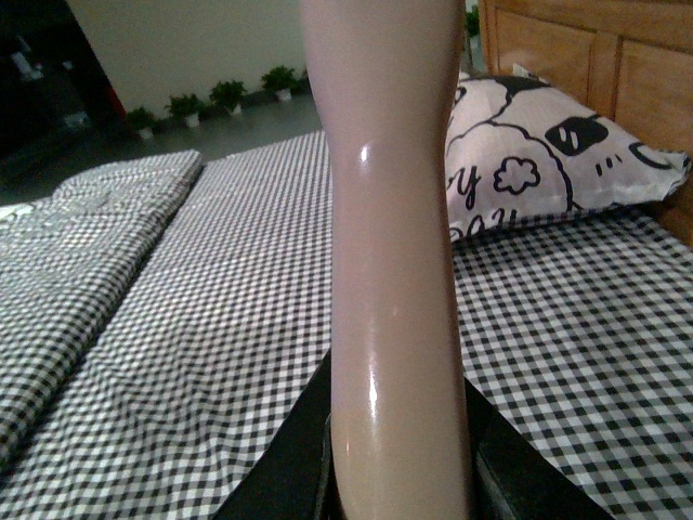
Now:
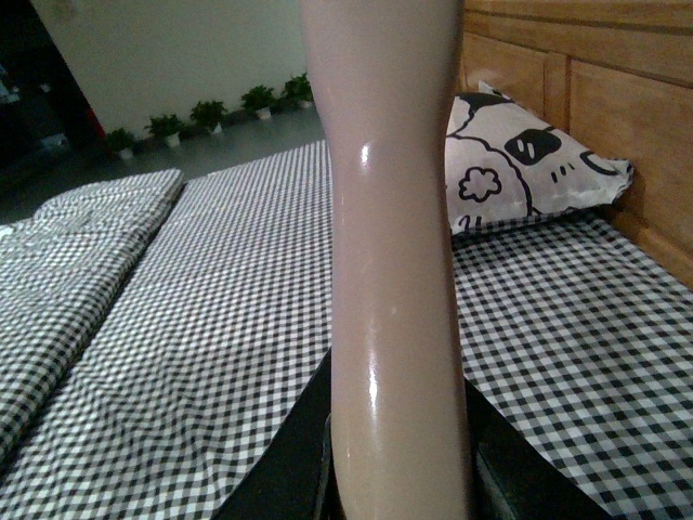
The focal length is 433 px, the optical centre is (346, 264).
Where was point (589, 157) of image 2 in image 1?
[639, 149]
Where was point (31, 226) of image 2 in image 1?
[50, 206]
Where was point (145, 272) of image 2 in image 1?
[162, 256]
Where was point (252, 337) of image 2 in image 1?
[270, 329]
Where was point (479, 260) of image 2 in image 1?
[511, 256]
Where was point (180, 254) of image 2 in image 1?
[197, 238]
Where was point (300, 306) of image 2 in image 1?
[320, 298]
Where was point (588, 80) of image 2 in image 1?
[641, 63]
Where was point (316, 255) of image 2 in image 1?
hidden
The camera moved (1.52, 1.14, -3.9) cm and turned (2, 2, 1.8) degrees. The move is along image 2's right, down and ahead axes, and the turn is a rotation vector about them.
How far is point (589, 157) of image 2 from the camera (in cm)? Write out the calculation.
In image 1: (639, 149)
Lens distortion: small
Corrected for the turn = (639, 149) rotated by (-2, -2, -1.8) degrees = (612, 159)
Parallax in x = 612 − 589 = 23 px
Pixels from centre = 612 − 346 = 266 px
Depth = (focal length × move right − pixels from centre × move ahead) / parallax = (433 × 1.52 − 266 × (-3.9)) / 23 = (658.16 − (-1037.4)) / 23 = 1695.56 / 23 = 73.7 cm
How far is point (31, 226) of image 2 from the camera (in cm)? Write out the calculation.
In image 1: (50, 206)
Lens distortion: small
Corrected for the turn = (50, 206) rotated by (-2, -2, -1.8) degrees = (27, 230)
Parallax in x = 27 − 31 = -4 px, too small to triangulate
Estimated depth ≈ 139.5 cm
